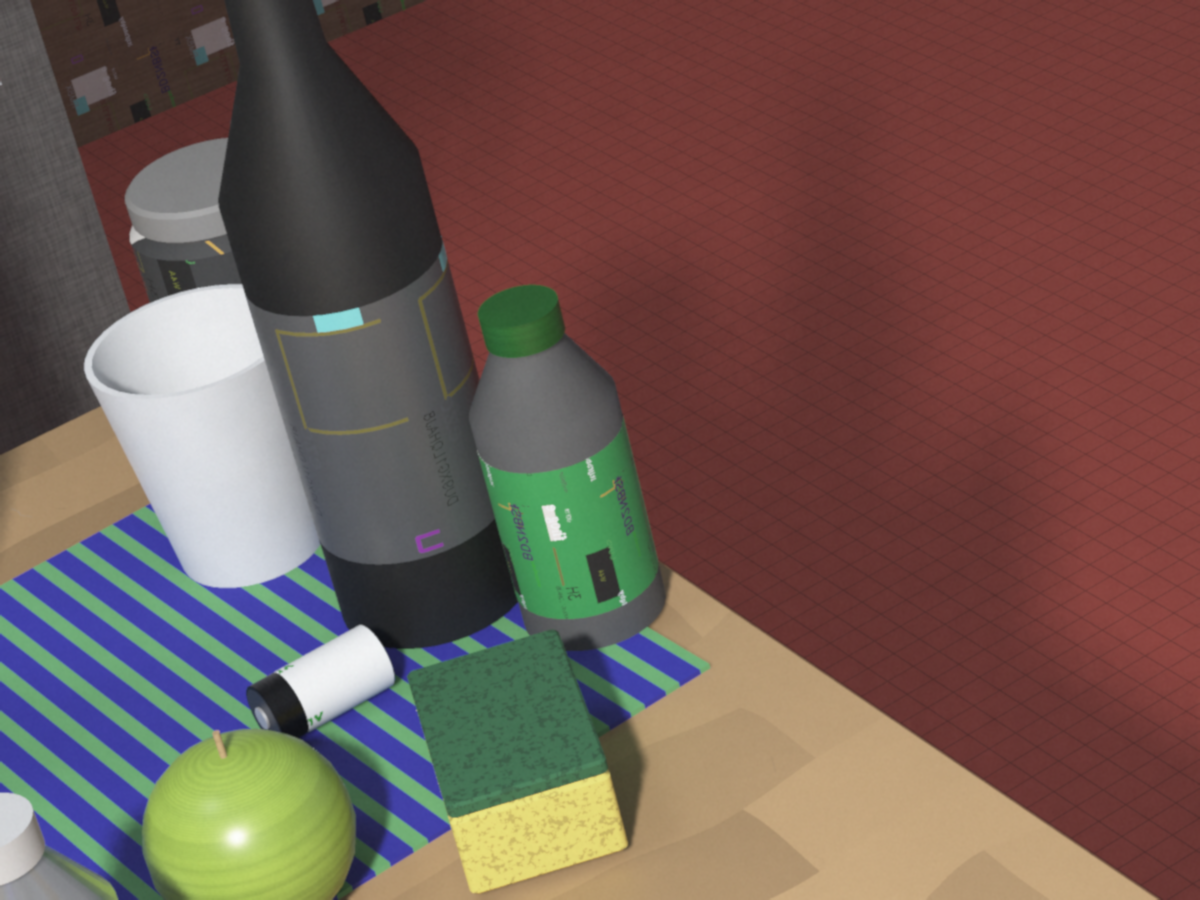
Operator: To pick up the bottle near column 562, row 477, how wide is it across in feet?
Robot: Best guess: 0.2 feet.
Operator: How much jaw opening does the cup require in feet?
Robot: Close to 0.2 feet.
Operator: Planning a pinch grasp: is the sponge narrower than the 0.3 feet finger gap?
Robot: Yes.
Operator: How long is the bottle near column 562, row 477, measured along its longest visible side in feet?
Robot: That's around 0.5 feet.
